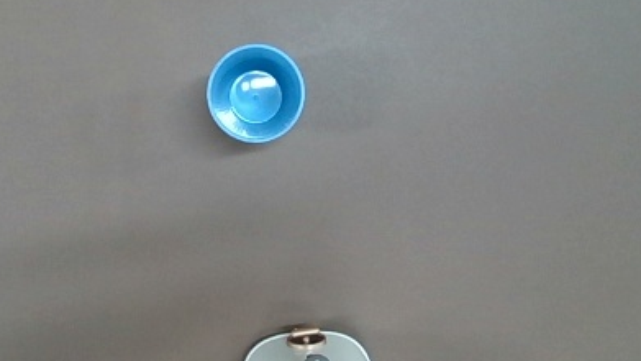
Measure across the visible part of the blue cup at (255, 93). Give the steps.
Physical span: about 8.6 cm
Edges: (212, 72), (299, 115)
Span in pixels = sqrt((299 - 212)^2 + (115 - 72)^2) = 97 px
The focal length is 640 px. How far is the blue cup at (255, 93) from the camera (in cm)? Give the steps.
Depth = focal length * physical span / span in pixels = 640 * 8.6 / 97 = 56.7 cm
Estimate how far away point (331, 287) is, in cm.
66.3
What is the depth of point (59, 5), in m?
0.63
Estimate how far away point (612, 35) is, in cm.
61.9
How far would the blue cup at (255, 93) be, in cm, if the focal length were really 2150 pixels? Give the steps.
Depth = focal length * physical span / span in pixels = 2150 * 8.6 / 97 = 190.6 cm
